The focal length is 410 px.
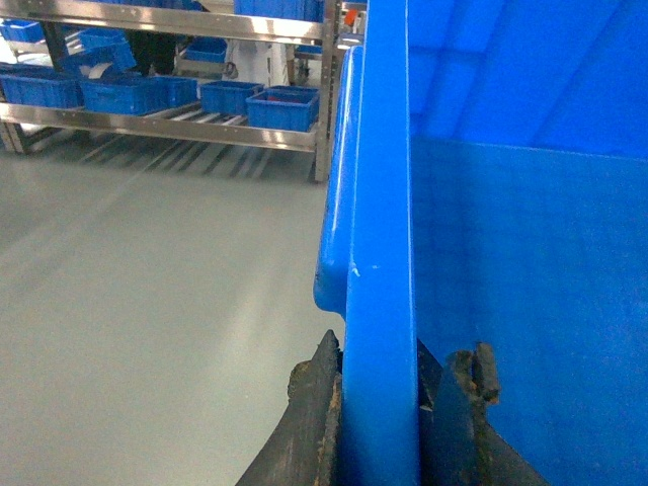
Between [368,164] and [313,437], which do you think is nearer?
[313,437]

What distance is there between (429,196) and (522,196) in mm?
71

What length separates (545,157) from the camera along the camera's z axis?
0.31m

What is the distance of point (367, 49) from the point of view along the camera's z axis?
13.1 centimetres

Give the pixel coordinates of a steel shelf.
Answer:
(153, 126)

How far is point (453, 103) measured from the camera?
28.3 cm

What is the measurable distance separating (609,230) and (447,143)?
0.13 meters

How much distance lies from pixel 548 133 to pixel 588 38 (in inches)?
3.05

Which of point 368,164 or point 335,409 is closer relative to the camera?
point 335,409

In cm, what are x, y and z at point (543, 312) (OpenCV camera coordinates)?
(13.4, 3.8, 26.2)

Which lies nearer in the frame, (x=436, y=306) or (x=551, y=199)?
(x=436, y=306)

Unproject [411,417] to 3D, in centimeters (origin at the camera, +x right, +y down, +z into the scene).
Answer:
(1.4, 3.1, 7.6)

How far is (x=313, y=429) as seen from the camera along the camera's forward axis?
0.223 feet

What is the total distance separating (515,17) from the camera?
0.740 feet

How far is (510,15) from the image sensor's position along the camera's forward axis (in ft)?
0.74

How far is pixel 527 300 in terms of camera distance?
0.27 m

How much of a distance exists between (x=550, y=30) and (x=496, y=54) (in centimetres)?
2.9

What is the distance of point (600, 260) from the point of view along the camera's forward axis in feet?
0.93
